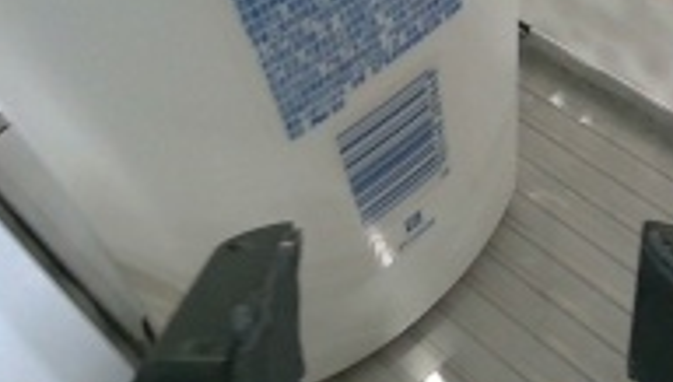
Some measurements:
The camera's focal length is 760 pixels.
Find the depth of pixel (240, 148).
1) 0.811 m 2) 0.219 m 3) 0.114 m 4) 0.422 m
3) 0.114 m
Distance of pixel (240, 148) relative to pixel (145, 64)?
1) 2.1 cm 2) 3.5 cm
1) 2.1 cm
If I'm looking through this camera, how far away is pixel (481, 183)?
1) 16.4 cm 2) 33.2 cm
1) 16.4 cm
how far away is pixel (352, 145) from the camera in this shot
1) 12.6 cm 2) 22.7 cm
1) 12.6 cm
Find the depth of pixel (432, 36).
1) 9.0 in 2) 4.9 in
2) 4.9 in
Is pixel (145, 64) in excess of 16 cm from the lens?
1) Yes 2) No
2) No
